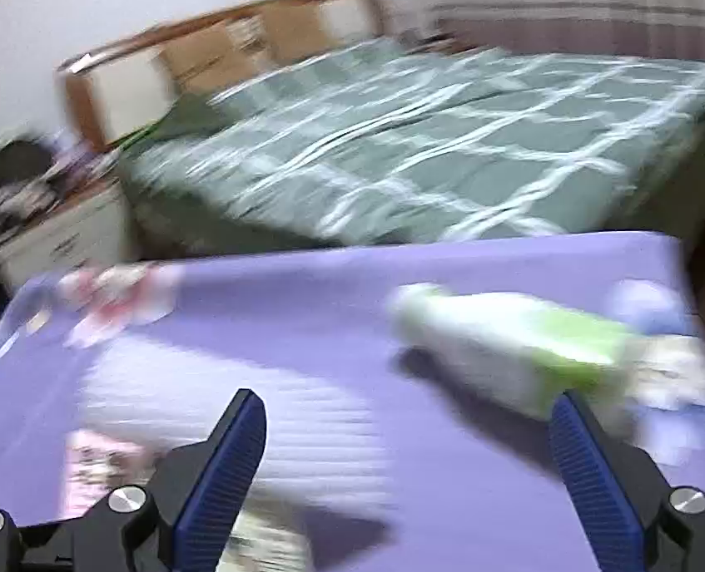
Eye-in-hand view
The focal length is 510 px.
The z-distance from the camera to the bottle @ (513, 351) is 9.4 in.
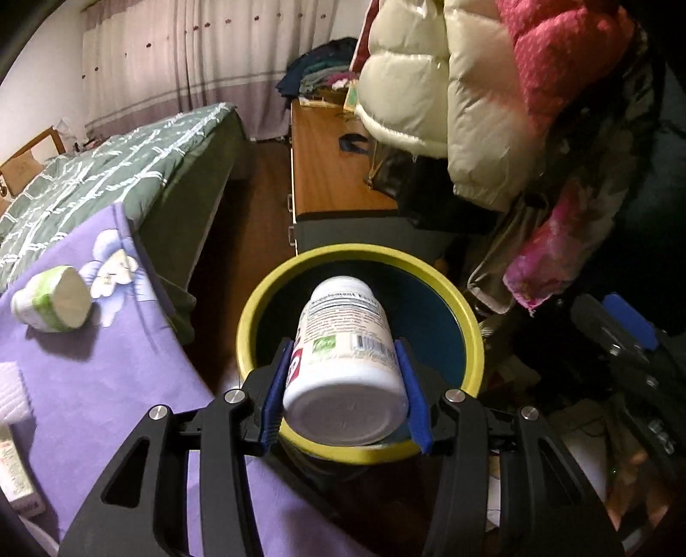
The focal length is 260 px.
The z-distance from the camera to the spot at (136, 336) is 6.2 in.
